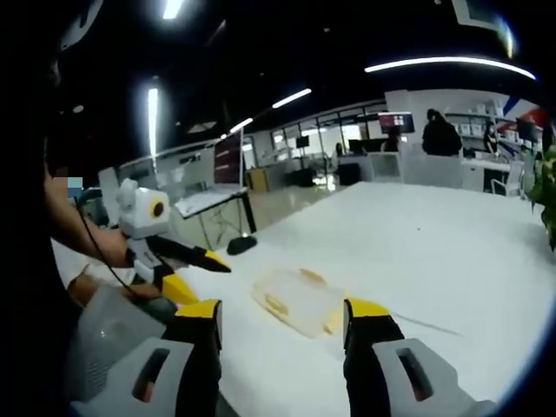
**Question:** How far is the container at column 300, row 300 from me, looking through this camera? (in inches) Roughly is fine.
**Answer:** about 12 inches

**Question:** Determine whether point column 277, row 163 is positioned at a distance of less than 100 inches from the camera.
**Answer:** nope

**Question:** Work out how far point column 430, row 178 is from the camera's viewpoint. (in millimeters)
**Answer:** about 1047 millimeters

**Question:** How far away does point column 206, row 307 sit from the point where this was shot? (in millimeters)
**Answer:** about 90 millimeters

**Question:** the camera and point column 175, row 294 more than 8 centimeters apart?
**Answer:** yep

